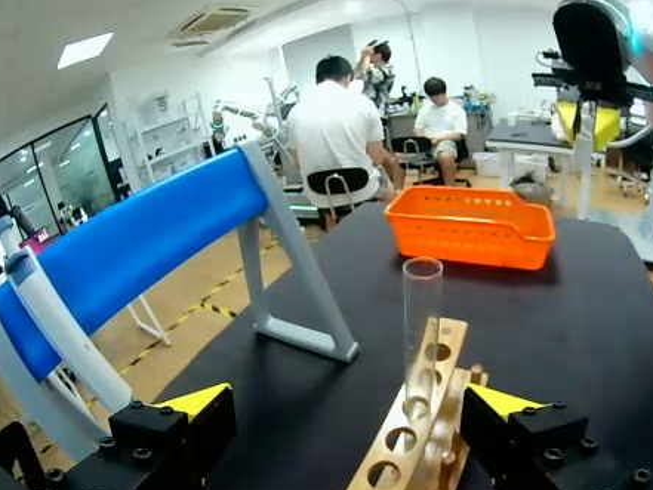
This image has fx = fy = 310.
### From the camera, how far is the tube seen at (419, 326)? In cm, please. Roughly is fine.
16 cm

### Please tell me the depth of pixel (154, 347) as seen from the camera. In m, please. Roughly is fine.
1.71 m

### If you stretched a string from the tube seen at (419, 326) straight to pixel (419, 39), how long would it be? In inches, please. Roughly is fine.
217 in

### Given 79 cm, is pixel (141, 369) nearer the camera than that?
no

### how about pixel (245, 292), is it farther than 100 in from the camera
no

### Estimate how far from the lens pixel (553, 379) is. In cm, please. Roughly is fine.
26 cm

